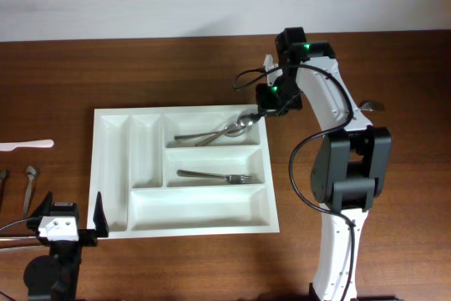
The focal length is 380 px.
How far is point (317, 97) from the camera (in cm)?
64.2
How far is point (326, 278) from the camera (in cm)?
66.7
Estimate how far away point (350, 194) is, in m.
0.590
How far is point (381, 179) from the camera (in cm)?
58.2
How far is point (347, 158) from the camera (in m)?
0.563
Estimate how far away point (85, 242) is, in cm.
72.3
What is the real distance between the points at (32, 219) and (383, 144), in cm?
60.2
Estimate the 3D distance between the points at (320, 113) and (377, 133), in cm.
10.1
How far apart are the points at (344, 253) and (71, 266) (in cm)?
46.8
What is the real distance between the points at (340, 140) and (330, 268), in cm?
23.8
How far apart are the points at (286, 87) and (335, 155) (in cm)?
27.4
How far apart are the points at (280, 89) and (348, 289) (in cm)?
41.3
